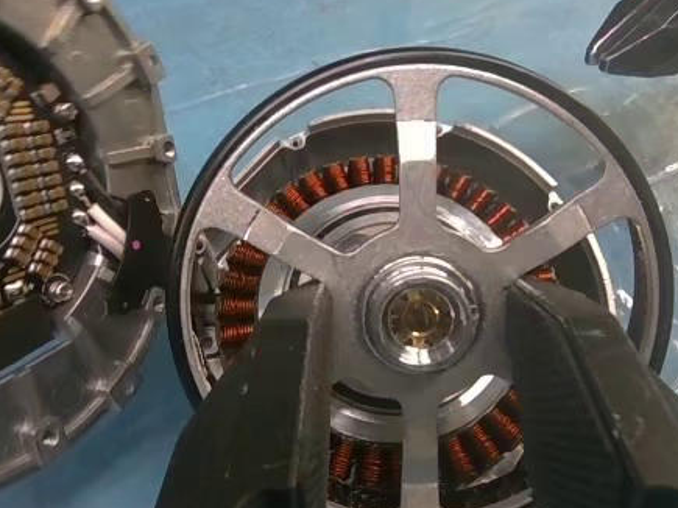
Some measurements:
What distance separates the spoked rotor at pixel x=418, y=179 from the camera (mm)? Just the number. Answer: 95
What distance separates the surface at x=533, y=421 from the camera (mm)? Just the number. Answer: 80
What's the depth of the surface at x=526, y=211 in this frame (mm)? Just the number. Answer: 116
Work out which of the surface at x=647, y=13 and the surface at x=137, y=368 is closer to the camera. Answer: surface at x=137, y=368
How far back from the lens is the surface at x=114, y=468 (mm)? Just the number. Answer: 133
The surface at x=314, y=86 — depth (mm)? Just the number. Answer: 98
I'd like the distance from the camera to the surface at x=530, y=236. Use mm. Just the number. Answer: 98
